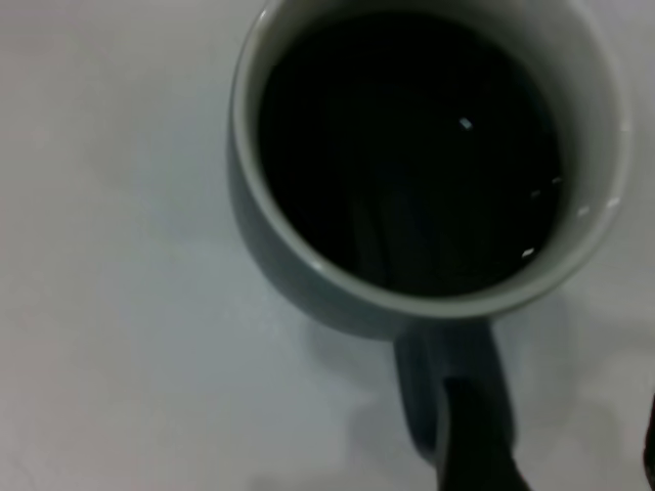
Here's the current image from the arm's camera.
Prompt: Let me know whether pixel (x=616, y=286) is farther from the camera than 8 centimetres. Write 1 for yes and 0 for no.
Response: 1

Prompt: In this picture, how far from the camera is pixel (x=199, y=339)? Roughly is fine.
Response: 17 centimetres

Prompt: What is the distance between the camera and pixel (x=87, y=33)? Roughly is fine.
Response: 17 centimetres

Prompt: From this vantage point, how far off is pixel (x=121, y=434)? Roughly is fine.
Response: 17 centimetres

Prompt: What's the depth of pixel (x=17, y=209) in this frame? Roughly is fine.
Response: 17 centimetres

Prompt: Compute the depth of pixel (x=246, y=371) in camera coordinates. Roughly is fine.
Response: 17 centimetres

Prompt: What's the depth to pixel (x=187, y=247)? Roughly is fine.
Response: 17 centimetres

